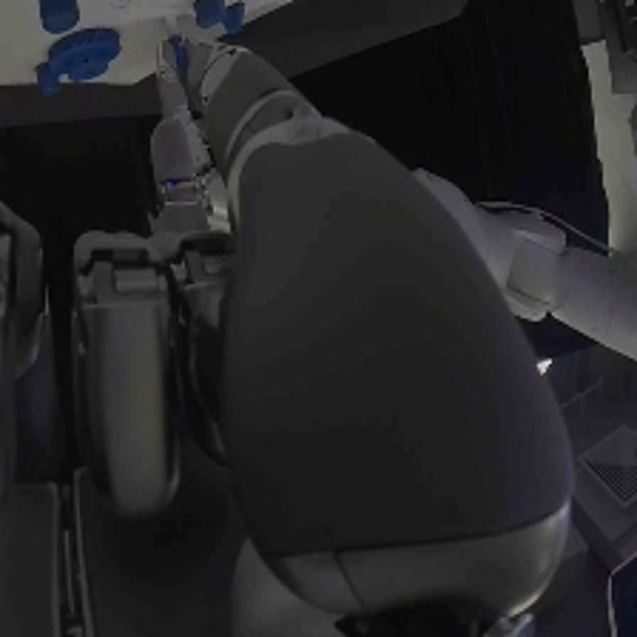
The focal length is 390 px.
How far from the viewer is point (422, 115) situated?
1.232 meters

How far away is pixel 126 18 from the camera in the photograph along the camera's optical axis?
21.6cm

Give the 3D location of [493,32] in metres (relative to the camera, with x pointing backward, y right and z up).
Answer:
(-1.143, 0.666, 0.782)

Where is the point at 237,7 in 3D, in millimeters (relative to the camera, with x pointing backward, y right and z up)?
(-257, -63, 199)

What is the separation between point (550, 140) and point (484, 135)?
0.252 metres

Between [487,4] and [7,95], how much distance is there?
146.3cm

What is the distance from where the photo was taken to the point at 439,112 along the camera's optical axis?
1234 millimetres

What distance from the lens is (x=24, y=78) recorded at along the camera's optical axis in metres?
0.235

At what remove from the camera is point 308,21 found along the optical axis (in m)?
0.387

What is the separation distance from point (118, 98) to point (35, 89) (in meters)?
0.162

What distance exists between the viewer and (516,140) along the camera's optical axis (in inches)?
48.55

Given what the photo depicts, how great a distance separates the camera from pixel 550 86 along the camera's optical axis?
1.143 meters

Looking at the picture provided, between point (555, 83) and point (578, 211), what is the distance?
1.245 feet

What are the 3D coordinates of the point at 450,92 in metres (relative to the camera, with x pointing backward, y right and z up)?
(-1.217, 0.490, 0.617)

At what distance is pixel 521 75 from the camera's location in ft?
3.809

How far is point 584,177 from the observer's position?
1.185 m
